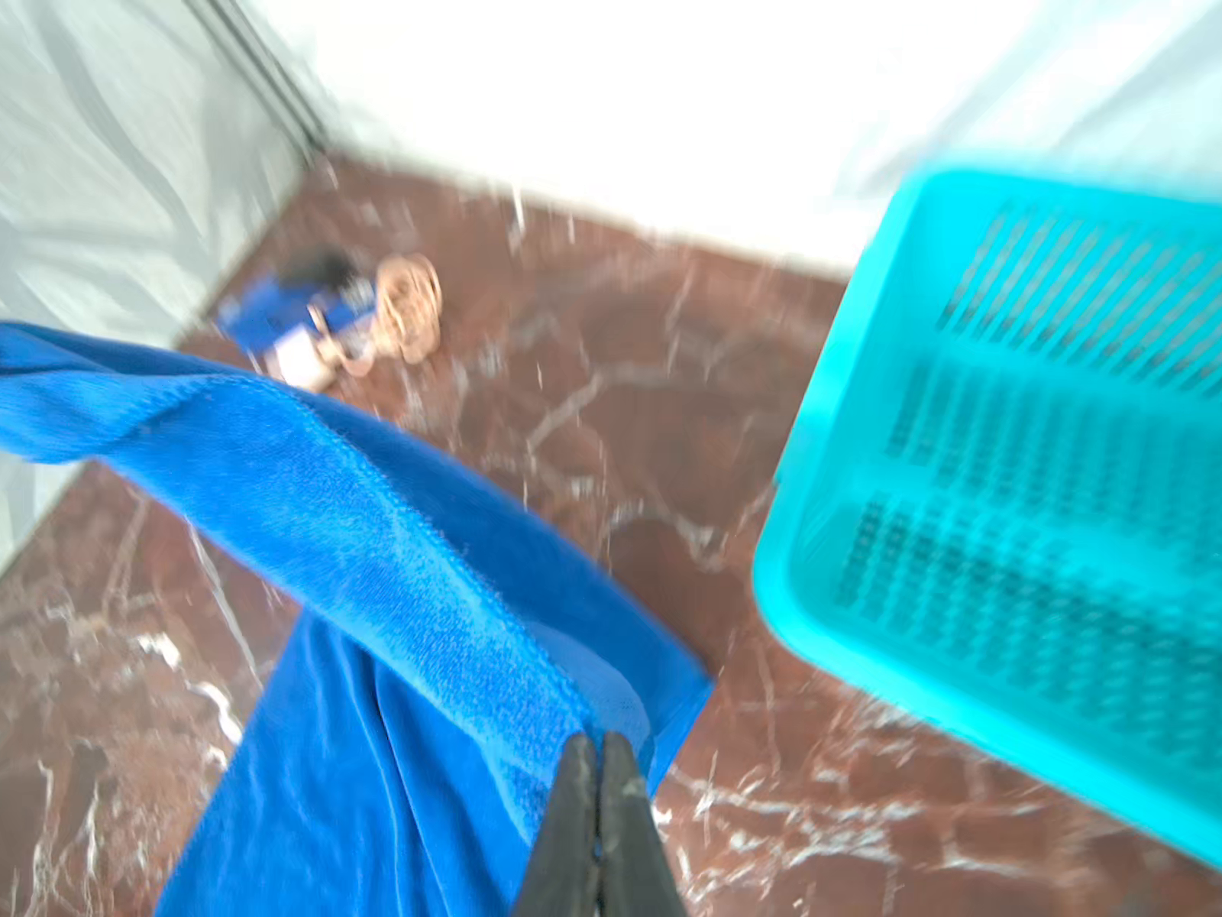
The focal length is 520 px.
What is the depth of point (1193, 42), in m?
0.240
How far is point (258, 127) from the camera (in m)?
0.602
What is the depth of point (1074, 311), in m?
0.300
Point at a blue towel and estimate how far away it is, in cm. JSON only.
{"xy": [376, 819], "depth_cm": 32.4}
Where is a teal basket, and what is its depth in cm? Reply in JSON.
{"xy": [1049, 549], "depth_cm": 29.4}
